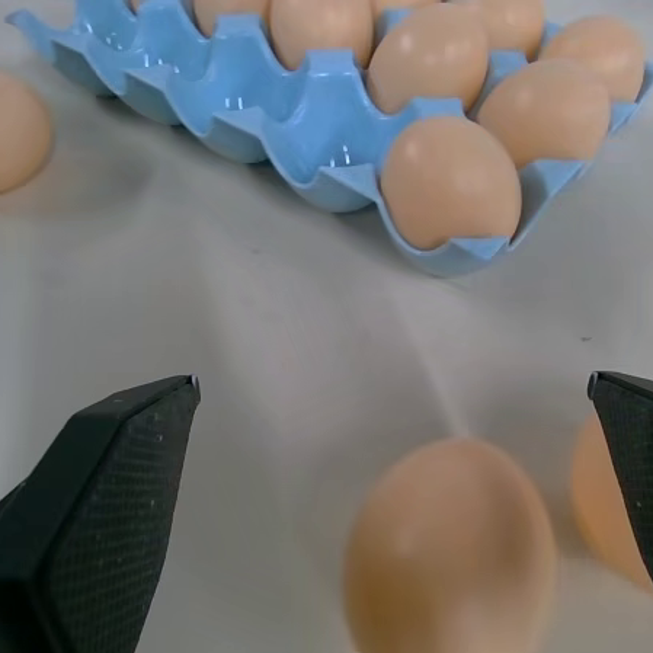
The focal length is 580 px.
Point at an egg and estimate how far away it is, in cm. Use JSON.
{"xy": [431, 54], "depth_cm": 21.3}
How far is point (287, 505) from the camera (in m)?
0.137
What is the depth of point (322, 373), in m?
0.170
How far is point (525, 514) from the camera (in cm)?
10.8
